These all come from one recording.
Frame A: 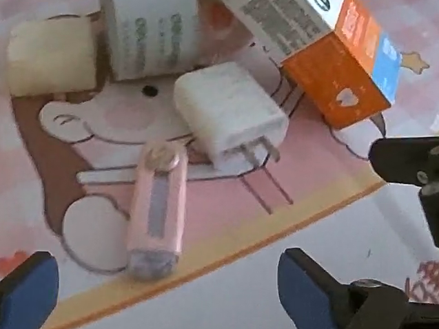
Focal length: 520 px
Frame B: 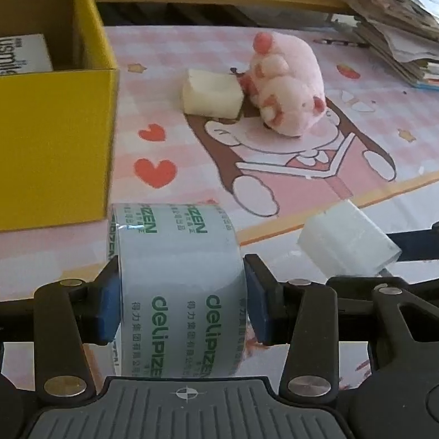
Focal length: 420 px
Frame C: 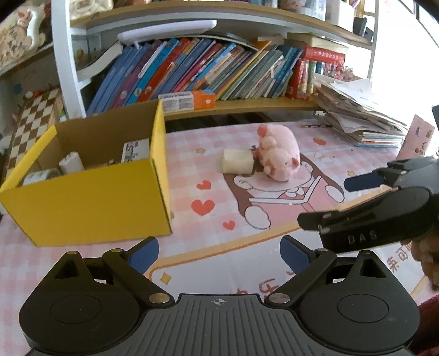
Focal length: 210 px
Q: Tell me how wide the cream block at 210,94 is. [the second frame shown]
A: 0.060 meters.
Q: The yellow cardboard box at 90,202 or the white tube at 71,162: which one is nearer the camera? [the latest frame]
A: The yellow cardboard box.
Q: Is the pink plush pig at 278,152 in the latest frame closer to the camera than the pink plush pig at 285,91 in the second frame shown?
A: Yes.
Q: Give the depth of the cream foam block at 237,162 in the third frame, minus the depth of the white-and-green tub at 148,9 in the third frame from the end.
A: 0.091 meters.
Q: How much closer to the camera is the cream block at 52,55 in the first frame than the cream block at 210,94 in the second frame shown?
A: 0.095 meters.
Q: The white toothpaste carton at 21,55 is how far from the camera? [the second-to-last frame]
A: 0.344 meters.
